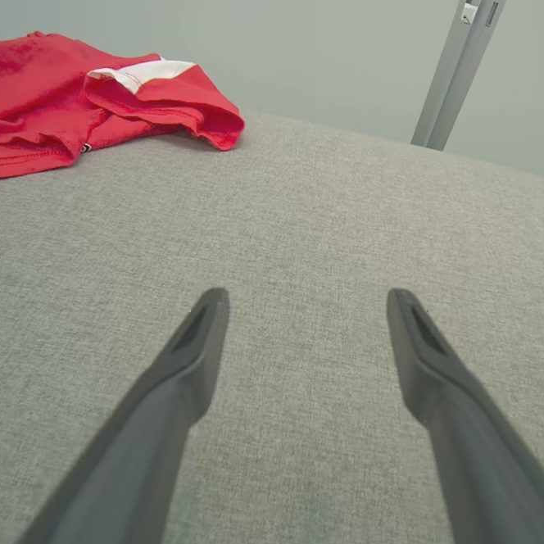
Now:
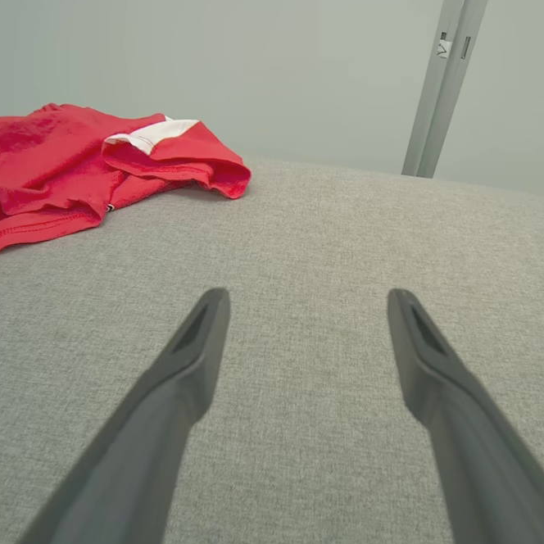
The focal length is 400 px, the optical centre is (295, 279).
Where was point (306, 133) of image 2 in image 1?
[313, 94]
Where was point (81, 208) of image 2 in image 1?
[54, 145]
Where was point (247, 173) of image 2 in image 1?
[240, 123]
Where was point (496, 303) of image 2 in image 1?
[495, 286]
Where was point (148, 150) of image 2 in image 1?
[135, 89]
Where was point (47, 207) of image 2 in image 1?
[16, 141]
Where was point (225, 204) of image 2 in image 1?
[213, 155]
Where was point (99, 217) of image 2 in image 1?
[72, 156]
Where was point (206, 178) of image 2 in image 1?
[194, 124]
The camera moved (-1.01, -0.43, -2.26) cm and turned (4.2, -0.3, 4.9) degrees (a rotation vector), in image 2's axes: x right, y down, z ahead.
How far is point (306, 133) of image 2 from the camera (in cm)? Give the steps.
In image 1: (313, 94)
Lens distortion: small
With the camera's turn undone = (313, 94) rotated by (-4.2, 0.3, -4.9) degrees = (300, 128)
Shift in x = 300 - 306 = -6 px, too small to triangulate
Estimated depth ~ 76.4 cm
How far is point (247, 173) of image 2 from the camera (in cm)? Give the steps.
In image 1: (240, 123)
Lens distortion: small
With the camera's turn undone = (240, 123) rotated by (-4.2, 0.3, -4.9) degrees = (232, 161)
Shift in x = 232 - 247 = -15 px
Pixels from centre = 232 - 295 = -63 px
Depth = (focal length * move right - pixels from centre * move ahead) / shift = (400 * (-1.01) - (-63) * (-2.26)) / (-15) = (-404 - 142.38) / (-15) = -546.38 / (-15) = 36.4 cm
